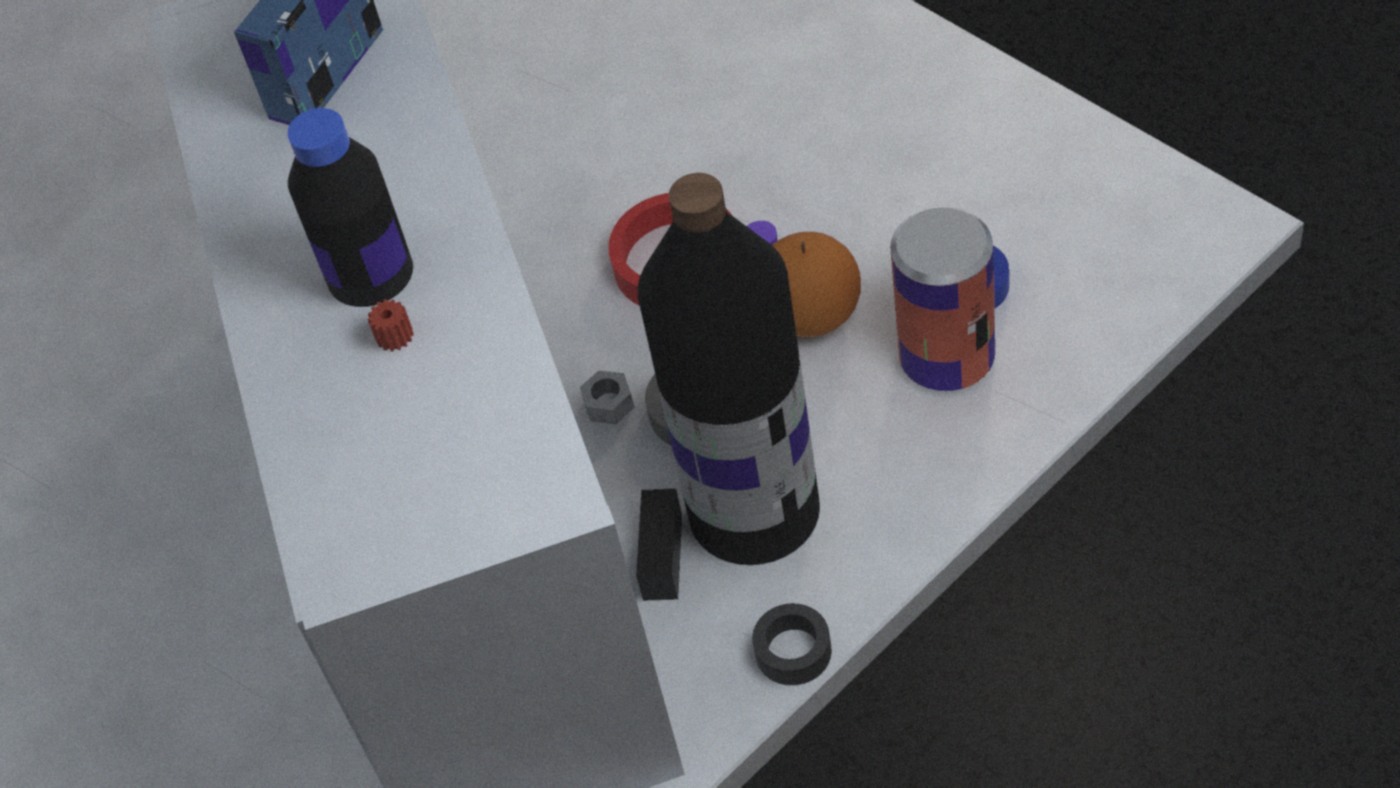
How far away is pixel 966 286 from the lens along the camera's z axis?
1365 mm

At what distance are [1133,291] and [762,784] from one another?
0.85 metres

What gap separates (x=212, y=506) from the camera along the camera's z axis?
4.832ft

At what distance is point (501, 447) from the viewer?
1123 millimetres

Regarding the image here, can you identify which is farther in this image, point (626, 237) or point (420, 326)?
point (626, 237)

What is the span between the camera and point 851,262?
4.807ft

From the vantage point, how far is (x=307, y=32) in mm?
1256

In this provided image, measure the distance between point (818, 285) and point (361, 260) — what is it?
38.7 centimetres

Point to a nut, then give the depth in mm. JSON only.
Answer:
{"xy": [603, 387], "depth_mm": 1484}

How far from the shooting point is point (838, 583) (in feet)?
4.50

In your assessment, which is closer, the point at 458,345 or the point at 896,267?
the point at 458,345

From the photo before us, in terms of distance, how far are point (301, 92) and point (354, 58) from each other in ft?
0.18

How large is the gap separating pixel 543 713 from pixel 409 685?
0.313ft

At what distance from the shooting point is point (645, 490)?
4.588 feet

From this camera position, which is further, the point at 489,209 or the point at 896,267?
the point at 896,267

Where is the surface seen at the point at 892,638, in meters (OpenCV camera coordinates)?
(0.124, 0.157, 1.373)

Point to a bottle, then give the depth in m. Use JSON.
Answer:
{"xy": [346, 211], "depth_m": 1.134}

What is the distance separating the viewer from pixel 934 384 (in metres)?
1.45

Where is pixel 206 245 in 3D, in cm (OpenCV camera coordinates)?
(-28.6, -8.6, 123.9)
